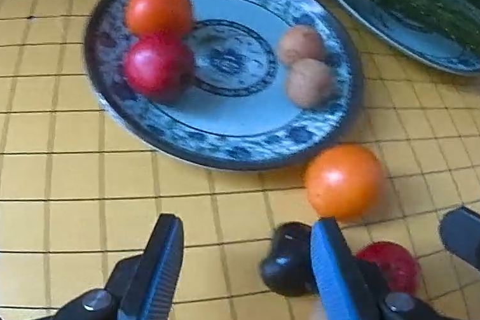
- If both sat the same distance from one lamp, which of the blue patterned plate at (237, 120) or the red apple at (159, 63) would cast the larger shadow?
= the blue patterned plate
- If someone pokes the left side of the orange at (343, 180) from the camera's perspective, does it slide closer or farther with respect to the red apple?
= farther
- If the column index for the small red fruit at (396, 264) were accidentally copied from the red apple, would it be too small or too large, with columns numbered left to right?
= too small
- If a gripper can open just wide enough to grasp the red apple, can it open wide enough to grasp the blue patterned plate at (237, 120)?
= no
